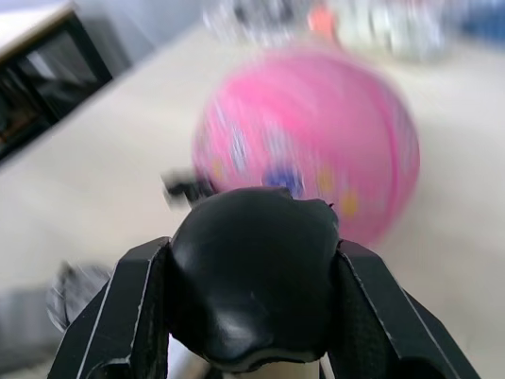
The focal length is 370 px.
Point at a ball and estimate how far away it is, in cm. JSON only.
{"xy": [307, 142], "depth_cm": 24.2}
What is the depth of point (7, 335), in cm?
27.3
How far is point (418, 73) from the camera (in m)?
0.471
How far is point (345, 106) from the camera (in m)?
0.245
